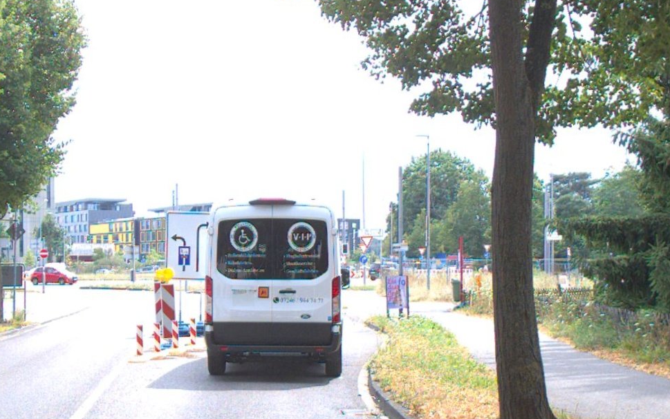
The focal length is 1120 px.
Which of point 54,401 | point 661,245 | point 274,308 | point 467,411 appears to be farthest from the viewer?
point 661,245

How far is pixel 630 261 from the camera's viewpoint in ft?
73.7

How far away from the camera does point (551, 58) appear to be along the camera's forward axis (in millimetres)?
10019

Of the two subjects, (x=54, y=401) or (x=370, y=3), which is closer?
(x=370, y=3)

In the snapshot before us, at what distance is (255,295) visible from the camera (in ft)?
49.9

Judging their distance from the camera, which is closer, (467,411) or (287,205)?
(467,411)

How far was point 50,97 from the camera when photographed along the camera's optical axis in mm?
31531

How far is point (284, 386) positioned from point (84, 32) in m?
18.2

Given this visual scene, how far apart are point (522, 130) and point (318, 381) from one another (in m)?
7.18

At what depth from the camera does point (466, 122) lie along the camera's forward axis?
1154 cm

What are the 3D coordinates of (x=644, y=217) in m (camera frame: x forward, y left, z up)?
(23.22, -6.26, -0.17)

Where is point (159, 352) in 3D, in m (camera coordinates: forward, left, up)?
(19.91, 3.17, -2.45)

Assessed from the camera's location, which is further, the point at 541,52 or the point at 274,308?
the point at 274,308

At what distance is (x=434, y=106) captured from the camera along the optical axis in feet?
38.4

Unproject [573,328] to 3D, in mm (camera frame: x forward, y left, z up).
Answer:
(23190, -4863, -2337)

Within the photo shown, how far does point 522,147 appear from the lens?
9.56m

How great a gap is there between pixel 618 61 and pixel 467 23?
1.55m

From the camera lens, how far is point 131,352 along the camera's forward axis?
20.8 m

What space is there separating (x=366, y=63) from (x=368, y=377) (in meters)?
5.98

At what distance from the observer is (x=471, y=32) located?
11.6 metres

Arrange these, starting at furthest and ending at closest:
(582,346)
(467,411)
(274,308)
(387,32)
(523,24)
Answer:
(582,346) → (274,308) → (387,32) → (467,411) → (523,24)

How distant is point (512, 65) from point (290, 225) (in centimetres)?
632

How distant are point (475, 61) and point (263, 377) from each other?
6.29m
